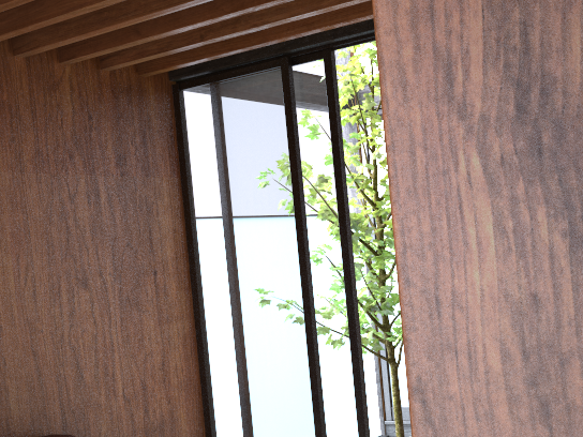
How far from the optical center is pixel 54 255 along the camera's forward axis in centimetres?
443

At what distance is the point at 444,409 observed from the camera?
30 cm

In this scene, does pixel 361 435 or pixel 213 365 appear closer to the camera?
pixel 361 435

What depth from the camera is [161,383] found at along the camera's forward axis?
16.2 feet

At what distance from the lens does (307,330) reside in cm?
483

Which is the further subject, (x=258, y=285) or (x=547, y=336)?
(x=258, y=285)

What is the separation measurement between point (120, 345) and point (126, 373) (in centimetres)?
15

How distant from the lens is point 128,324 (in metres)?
4.79

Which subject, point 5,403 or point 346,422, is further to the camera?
point 346,422

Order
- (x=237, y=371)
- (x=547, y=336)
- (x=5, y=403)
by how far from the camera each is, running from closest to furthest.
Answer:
(x=547, y=336)
(x=5, y=403)
(x=237, y=371)

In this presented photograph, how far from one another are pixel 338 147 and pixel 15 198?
1582 millimetres

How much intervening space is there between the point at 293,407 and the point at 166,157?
1.51 m

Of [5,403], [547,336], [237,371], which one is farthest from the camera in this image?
[237,371]

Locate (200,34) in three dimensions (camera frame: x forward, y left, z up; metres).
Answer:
(4.48, 0.42, 0.85)

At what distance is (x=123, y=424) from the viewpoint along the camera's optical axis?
468 cm

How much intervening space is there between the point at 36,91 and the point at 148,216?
0.91 m

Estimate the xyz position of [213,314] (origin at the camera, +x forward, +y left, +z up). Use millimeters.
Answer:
(5183, 427, -527)

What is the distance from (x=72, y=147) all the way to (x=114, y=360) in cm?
107

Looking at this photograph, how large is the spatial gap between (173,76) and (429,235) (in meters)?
5.08

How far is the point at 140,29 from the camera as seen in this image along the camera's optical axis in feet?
14.1

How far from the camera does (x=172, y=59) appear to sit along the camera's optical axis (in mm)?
4942

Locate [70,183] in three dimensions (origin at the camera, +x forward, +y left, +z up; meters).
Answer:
(4.57, 1.07, 0.17)

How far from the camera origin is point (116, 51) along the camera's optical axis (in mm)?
4777
